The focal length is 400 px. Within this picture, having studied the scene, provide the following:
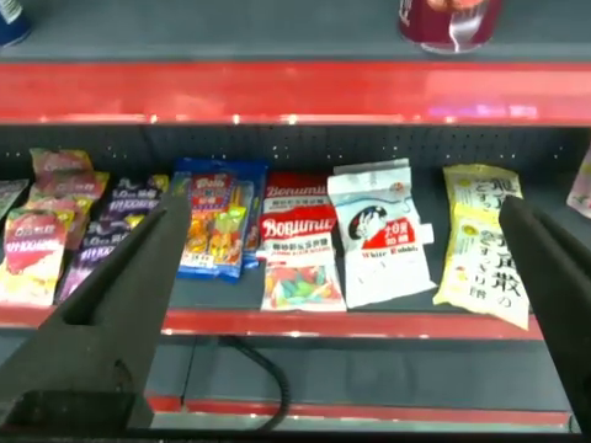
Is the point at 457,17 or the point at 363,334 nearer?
the point at 457,17

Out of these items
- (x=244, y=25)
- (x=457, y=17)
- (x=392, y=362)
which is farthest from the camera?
(x=392, y=362)

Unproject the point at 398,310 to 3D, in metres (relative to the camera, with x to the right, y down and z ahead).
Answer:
(0.152, 0.133, 0.598)

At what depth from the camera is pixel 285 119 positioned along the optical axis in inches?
11.21

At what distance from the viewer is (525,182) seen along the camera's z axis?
2.397ft

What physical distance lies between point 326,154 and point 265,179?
12.1cm

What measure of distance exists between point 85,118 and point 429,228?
51.6 centimetres

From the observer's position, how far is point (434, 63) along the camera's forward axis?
26.1 cm

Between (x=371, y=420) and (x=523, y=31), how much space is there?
0.869m

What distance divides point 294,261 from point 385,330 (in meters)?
0.173

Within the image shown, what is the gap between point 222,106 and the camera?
0.935 ft

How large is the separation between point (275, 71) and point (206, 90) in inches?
1.93

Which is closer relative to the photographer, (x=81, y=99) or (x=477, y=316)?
(x=81, y=99)

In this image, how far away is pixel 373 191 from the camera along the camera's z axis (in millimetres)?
672

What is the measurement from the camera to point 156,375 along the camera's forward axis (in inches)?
38.02

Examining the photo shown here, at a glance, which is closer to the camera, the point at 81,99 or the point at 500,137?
the point at 81,99

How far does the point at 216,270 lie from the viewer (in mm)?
631

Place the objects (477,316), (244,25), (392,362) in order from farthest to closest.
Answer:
1. (392,362)
2. (477,316)
3. (244,25)

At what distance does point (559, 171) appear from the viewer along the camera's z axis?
0.741 m

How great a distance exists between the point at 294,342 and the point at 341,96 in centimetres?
80.6

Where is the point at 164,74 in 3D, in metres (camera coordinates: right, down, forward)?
(-0.087, -0.098, 0.277)

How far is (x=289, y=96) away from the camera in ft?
0.911

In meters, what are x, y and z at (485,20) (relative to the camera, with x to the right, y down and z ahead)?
(0.117, -0.124, 0.246)
